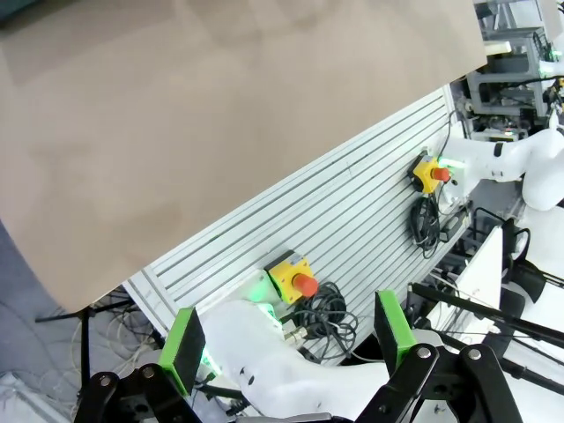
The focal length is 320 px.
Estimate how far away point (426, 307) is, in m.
0.956
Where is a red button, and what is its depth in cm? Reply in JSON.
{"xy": [306, 284], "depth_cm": 59.3}
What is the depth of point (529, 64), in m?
1.704
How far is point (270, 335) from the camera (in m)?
0.519
